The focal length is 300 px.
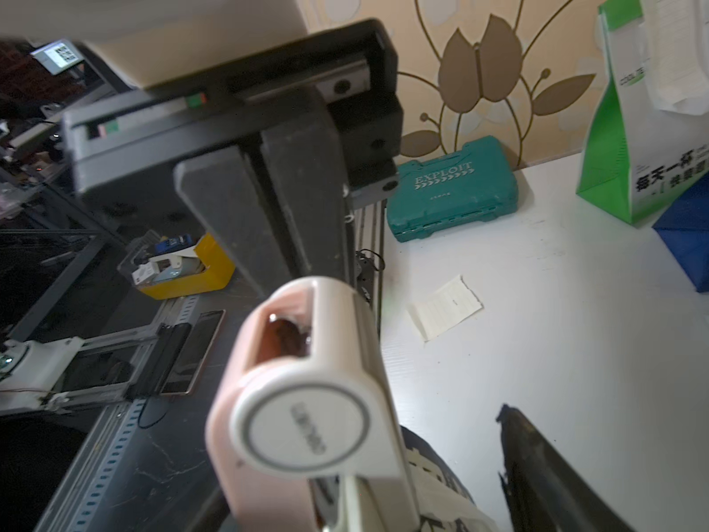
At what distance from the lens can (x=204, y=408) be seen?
0.559 meters

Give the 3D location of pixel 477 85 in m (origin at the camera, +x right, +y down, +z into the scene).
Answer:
(0.233, -0.315, 0.533)

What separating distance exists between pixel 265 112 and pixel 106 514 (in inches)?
27.22

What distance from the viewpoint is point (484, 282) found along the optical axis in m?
0.461

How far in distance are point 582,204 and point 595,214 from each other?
0.030 meters

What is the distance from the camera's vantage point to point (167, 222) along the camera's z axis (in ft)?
0.384

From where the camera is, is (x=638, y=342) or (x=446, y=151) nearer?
(x=638, y=342)

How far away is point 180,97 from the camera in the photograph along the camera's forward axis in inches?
4.02

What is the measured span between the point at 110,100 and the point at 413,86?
1.826 feet

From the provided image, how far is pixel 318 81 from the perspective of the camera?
107 mm

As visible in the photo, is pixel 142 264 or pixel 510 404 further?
pixel 142 264

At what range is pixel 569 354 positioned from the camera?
35.1 centimetres

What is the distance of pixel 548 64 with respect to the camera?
19.38 inches

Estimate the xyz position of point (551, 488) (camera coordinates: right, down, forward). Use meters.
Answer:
(0.045, 0.047, 0.065)

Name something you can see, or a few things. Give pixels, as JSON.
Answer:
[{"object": "pink-and-white stapler", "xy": [315, 415]}]

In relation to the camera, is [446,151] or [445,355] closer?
[445,355]

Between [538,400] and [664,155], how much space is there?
1.119ft

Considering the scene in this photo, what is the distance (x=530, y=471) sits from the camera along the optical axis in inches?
2.90
